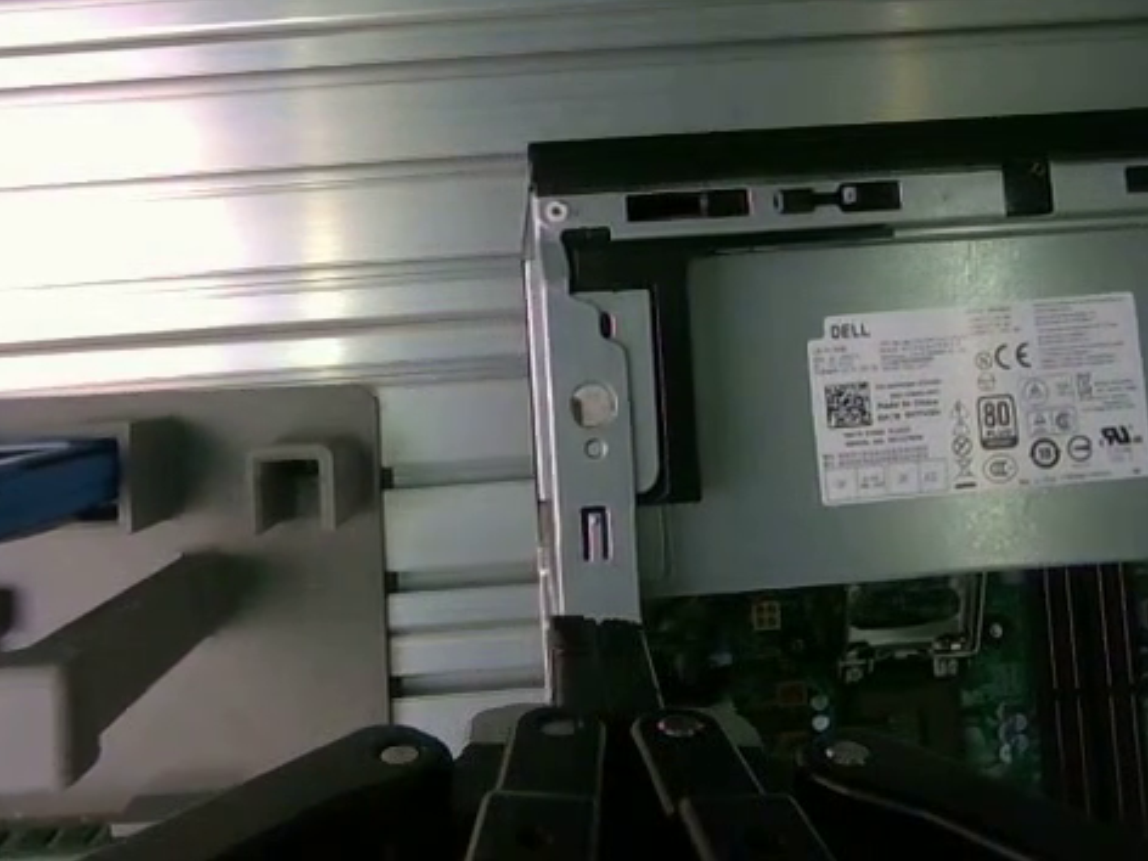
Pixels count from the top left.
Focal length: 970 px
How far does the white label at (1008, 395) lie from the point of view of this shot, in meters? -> 0.218m
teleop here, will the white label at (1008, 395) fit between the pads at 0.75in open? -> No
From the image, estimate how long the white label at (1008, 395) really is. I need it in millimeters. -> 78mm
